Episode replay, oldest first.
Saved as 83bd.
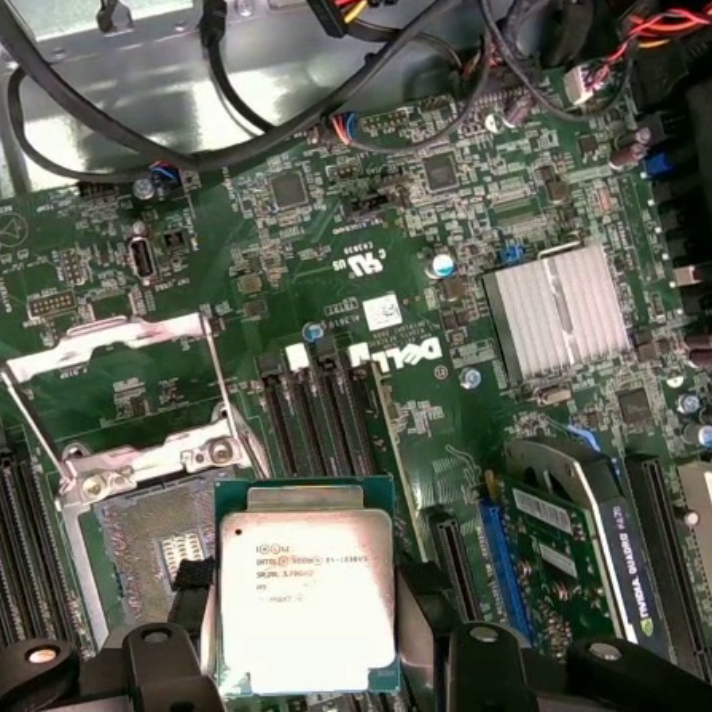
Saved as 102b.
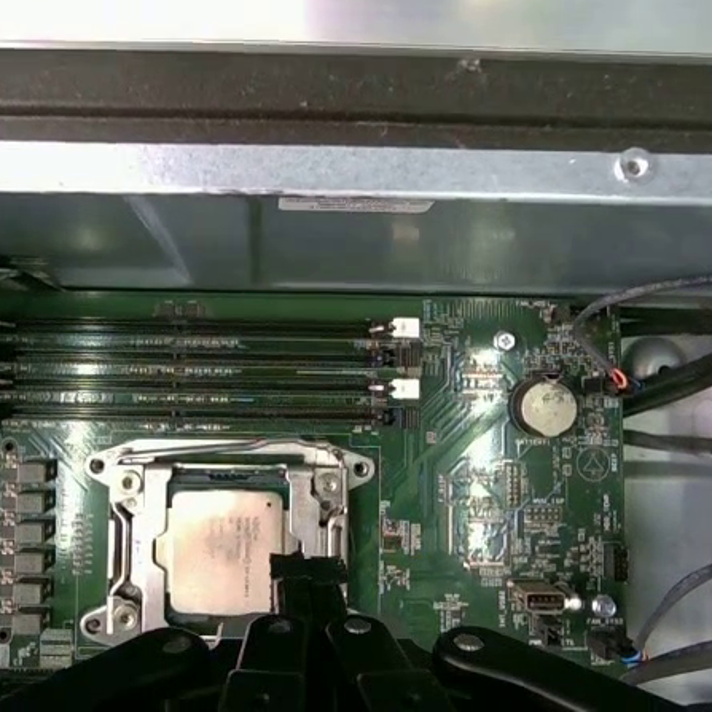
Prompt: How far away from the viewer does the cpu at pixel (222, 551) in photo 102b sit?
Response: 8.6 inches

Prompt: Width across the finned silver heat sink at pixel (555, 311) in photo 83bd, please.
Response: 1.7 inches

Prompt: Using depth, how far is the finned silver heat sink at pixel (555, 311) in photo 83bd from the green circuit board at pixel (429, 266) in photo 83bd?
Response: 1.9 inches

